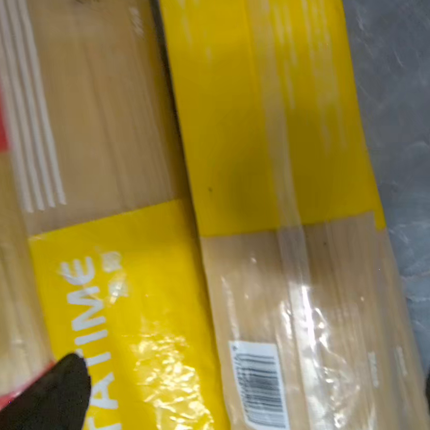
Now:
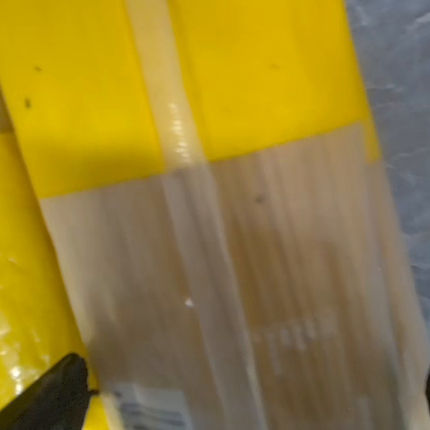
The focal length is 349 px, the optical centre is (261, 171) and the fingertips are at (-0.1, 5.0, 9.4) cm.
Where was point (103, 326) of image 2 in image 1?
[230, 307]
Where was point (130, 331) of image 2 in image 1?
[246, 310]
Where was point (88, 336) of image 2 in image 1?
[218, 313]
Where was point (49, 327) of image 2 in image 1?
[190, 311]
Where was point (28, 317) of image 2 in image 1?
[180, 303]
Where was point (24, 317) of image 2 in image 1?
[178, 304]
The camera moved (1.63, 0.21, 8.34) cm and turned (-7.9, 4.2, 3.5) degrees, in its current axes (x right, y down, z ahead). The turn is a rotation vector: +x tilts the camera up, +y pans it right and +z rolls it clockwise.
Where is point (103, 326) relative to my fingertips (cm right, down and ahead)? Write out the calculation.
Match in image 1: (230, 307)
Lens distortion: small
Corrected for the turn = (230, 307) rotated by (7.9, -4.2, -3.5) degrees = (213, 257)
Parallax in x = 213 - 103 = 110 px
Pixels from centre = 213 - 261 = -48 px
Depth = (focal length * move right - pixels from centre * move ahead) / parallax = (349 * 1.63 - (-48) * 8.34) / 110 = (568.87 - (-400.32)) / 110 = 969.19 / 110 = 8.8 cm
Right of the camera ~ -4.0 cm
Down from the camera ~ 3.7 cm
Offset = (right, down, depth) - fingertips = (-4.0, 3.7, 8.8) - (-0.1, 5.0, 9.4) = (-3.9, -1.3, -0.6) cm
Between the fingers? maybe
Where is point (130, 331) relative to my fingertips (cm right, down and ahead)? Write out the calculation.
Match in image 1: (246, 310)
Lens distortion: small
Corrected for the turn = (246, 310) rotated by (7.9, -4.2, -3.5) degrees = (228, 259)
Parallax in x = 228 - 130 = 98 px
Pixels from centre = 228 - 261 = -33 px
Depth = (focal length * move right - pixels from centre * move ahead) / parallax = (349 * 1.63 - (-33) * 8.34) / 98 = (568.87 - (-275.22)) / 98 = 844.09 / 98 = 8.6 cm
Right of the camera ~ -3.2 cm
Down from the camera ~ 3.7 cm
Offset = (right, down, depth) - fingertips = (-3.2, 3.7, 8.6) - (-0.1, 5.0, 9.4) = (-3.1, -1.3, -0.8) cm
Between the fingers? maybe
